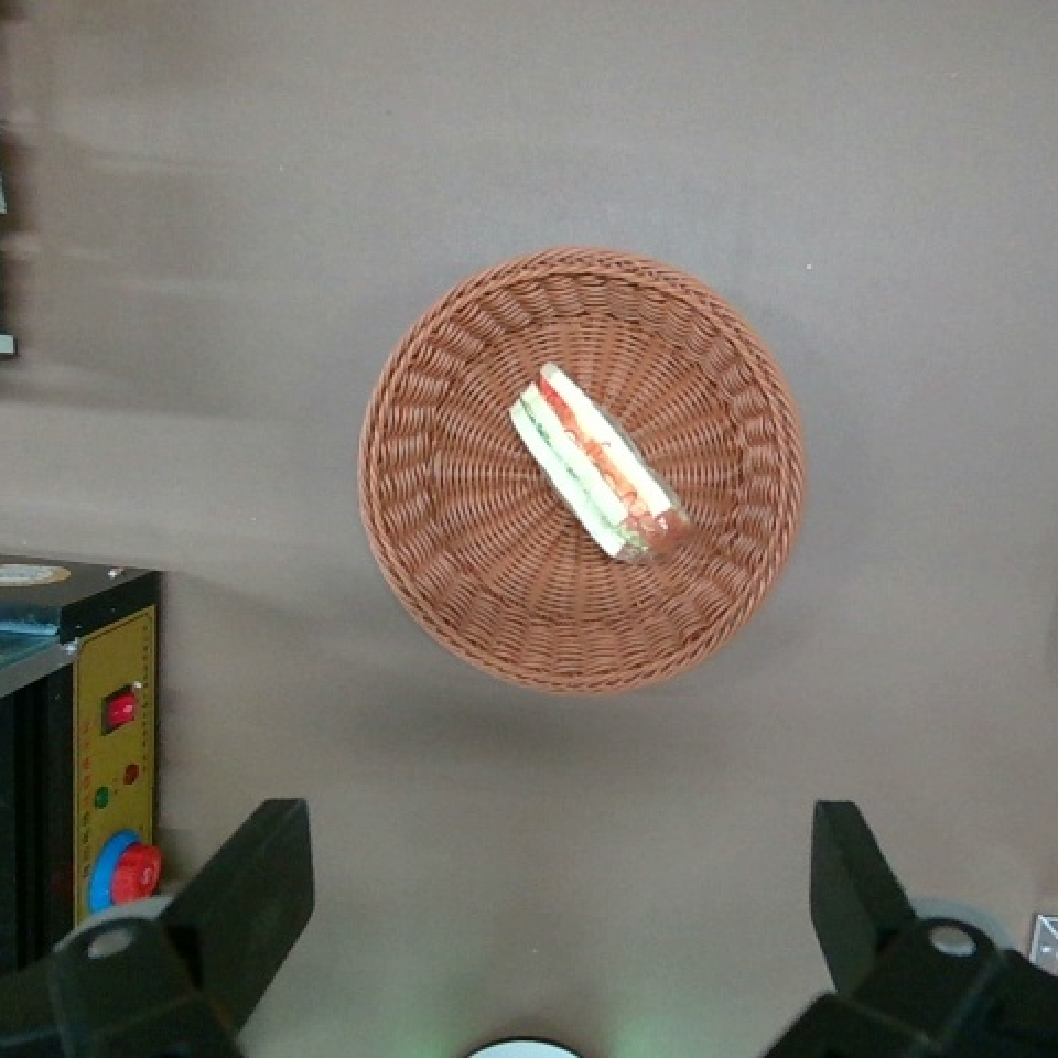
Question: Does the yellow panel near <115, 761> need to be pushed right or left to be horizontally centred in the photo?
Answer: Right

Question: relative to the sandwich near <598, 463>, is the yellow panel near <115, 761> left or right in the picture?
Answer: Left

Question: The round reddish-brown wicker basket near <452, 574> is the target. Which way does the yellow panel near <115, 761> have to move in the image to reach it, right or left?
Answer: Right

Question: Is the round reddish-brown wicker basket near <452, 574> narrow enough to go between the gripper's fingers at their full opening of 500 millimeters? Write 1 for yes and 0 for no.
Answer: 1

Question: Moving the round reddish-brown wicker basket near <452, 574> toward the yellow panel near <115, 761>: up or down, as seen in the picture?
Answer: Down

